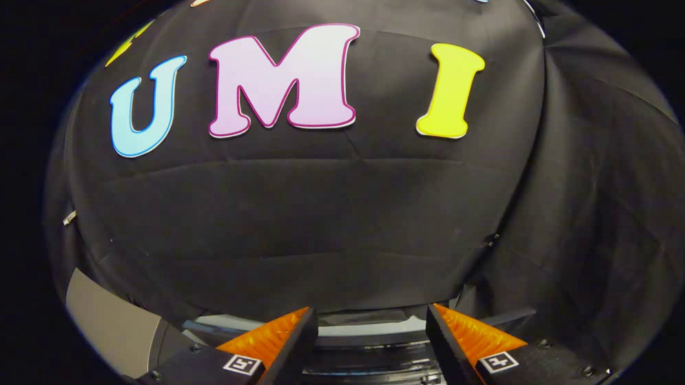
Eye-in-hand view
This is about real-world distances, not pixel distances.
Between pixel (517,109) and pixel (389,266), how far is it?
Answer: Approx. 25.3 in.
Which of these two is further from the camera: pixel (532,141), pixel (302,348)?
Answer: Pixel (532,141).
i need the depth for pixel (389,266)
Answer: Approx. 24.9 in.
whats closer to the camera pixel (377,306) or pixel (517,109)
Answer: Pixel (517,109).
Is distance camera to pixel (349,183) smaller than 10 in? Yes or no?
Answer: No.
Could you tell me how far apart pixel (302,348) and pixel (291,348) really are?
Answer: Approx. 0.7 in.
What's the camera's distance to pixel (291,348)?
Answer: Approx. 3.1 in.
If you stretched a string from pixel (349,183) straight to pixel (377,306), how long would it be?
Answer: Approx. 21.9 in.
